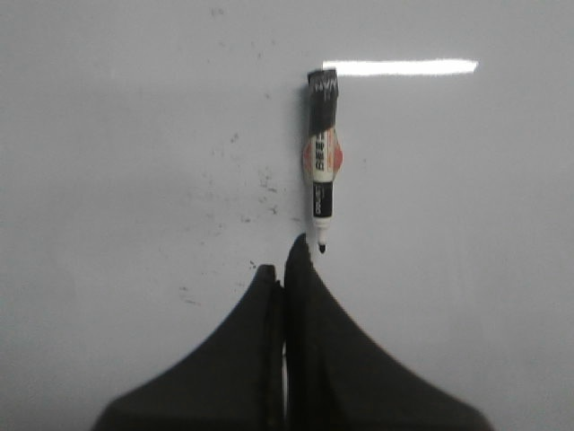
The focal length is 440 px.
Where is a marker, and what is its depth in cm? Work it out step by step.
Pixel: (326, 159)
Edge pixels: (322, 70), (322, 252)
Size in pixels = 252 - 70 = 182 px
Real size: about 13.9 cm
Depth = focal length * real size / size in pixels = 440 * 13.9 / 182 = 33.6 cm
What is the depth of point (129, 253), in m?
0.36
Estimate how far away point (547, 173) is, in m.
0.34
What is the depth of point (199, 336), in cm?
37.6
